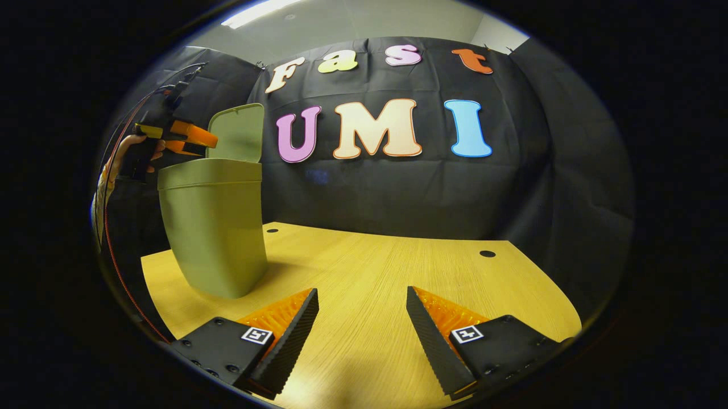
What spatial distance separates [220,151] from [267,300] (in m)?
0.45

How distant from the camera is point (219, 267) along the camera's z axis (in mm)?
232

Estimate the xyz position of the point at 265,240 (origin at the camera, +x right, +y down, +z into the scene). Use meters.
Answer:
(-0.391, 0.141, 0.650)

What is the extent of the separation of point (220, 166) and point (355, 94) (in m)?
0.71

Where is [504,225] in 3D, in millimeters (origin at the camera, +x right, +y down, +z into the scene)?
(599, 77, 573)

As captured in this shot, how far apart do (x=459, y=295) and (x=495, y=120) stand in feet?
2.45

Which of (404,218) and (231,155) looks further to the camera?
(404,218)

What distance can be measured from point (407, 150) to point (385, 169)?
12.4cm

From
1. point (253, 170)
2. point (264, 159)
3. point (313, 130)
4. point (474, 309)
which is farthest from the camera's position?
point (264, 159)

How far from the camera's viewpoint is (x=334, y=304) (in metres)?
0.30

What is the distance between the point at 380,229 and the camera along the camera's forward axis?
75.5 cm

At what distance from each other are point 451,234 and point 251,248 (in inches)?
27.09

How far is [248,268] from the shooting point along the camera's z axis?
0.31 metres

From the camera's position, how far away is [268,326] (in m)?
0.07

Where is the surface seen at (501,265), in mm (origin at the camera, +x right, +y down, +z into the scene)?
(423, 192, 392)

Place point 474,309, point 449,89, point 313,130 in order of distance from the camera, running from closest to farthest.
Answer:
point 474,309 < point 449,89 < point 313,130

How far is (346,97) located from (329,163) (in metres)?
0.38

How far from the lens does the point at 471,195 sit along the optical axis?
0.60m

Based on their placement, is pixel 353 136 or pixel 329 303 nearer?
pixel 329 303

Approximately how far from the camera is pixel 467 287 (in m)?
0.33

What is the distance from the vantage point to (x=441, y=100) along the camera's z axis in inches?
21.85

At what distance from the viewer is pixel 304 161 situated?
0.81 metres

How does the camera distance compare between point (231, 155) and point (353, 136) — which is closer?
point (231, 155)
